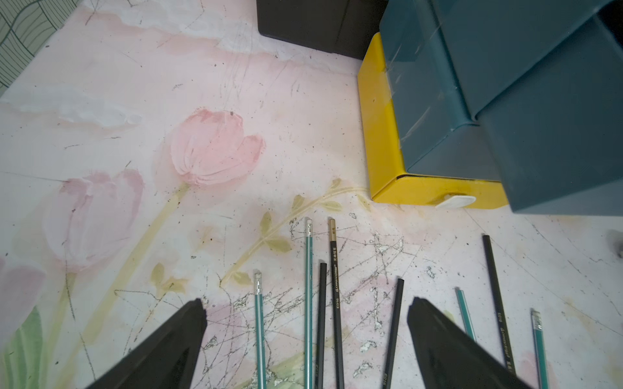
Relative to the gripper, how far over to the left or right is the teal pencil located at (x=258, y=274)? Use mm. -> left 51 millimetres
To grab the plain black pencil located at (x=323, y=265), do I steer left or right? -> right
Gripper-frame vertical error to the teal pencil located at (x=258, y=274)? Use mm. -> down 89 millimetres
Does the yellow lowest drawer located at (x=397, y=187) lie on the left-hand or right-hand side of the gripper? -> right
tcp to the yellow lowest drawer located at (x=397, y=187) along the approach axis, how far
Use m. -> 0.154 metres
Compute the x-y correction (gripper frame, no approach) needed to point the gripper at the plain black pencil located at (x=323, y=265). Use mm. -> right 18 millimetres, down 91 millimetres
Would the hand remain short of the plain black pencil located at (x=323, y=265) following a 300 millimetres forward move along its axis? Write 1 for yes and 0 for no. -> 0
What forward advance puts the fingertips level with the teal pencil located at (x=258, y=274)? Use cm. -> 10.3 centimetres
